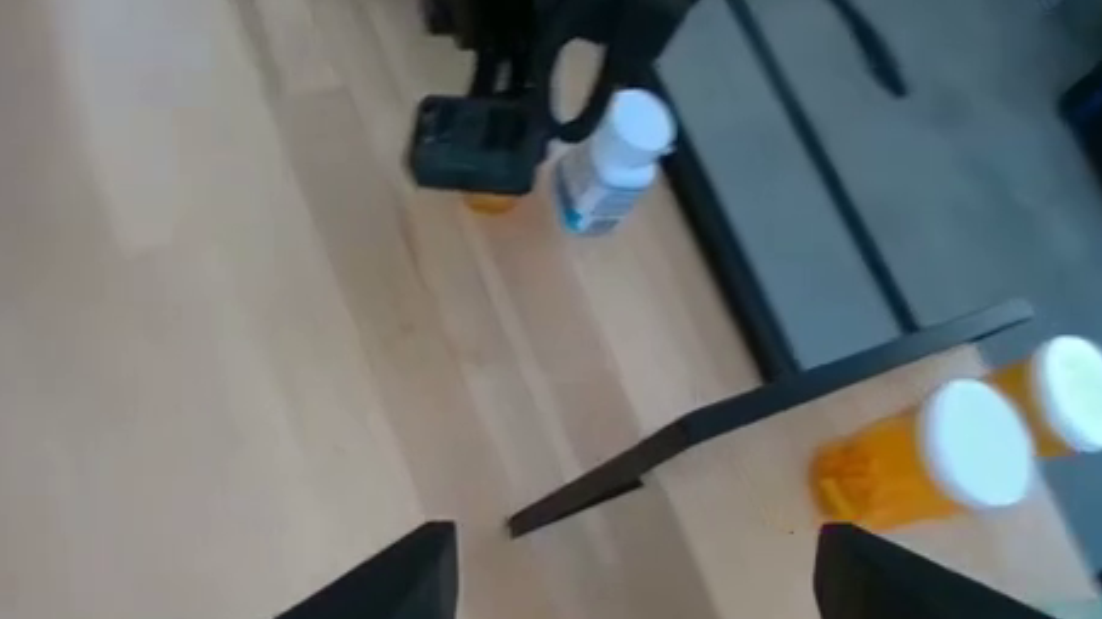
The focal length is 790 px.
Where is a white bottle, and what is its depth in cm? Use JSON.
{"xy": [605, 171], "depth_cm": 44.3}
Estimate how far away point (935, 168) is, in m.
2.134
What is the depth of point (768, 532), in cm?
30.0
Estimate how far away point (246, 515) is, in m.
0.367
